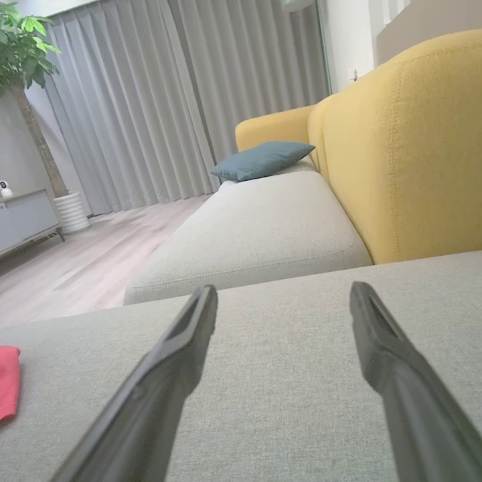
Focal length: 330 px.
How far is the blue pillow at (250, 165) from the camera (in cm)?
182.4
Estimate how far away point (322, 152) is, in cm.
167.4
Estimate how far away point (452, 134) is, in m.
0.511
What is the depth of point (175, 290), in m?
0.693
